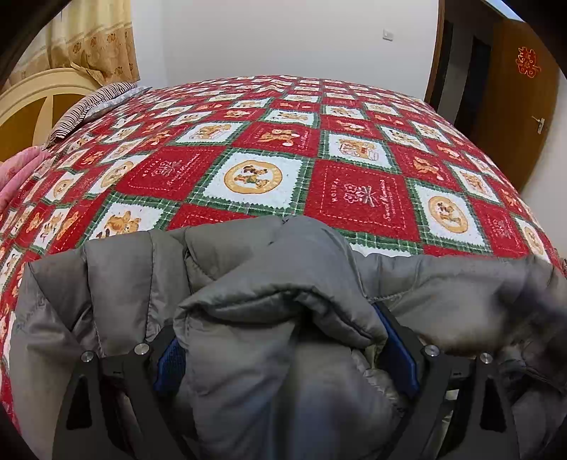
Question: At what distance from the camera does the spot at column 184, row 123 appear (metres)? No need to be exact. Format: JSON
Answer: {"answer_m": 0.29}

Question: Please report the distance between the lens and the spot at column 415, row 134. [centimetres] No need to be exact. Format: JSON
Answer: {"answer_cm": 32}

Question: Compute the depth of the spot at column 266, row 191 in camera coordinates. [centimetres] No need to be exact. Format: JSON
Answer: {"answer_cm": 17}

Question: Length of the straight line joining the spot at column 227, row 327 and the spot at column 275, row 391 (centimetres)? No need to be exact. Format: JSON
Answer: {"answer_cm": 3}

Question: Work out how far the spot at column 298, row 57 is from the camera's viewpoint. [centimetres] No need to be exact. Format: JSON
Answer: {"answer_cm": 128}

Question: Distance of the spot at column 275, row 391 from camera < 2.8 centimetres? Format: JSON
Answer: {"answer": false}

